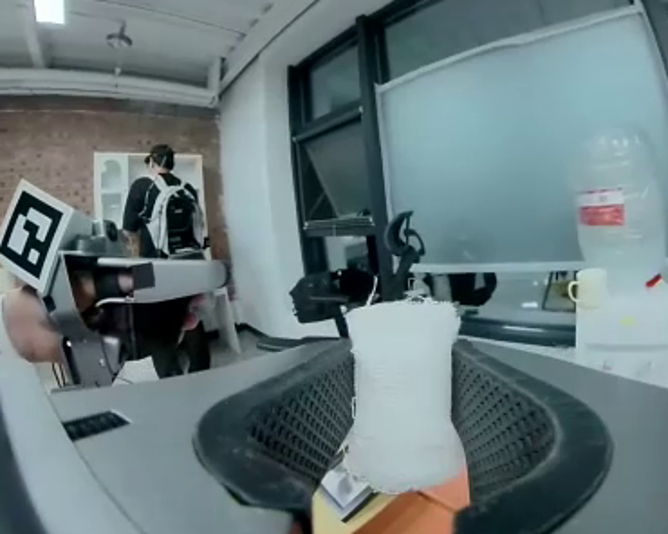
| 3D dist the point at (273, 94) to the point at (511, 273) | 7.6 feet |
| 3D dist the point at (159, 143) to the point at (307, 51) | 5.8 feet |
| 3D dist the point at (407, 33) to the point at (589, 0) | 3.8 feet |
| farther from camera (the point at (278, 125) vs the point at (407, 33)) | The point at (278, 125) |
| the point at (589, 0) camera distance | 1.8 feet |
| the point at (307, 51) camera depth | 6.2 feet |
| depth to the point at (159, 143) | 8.3 feet |
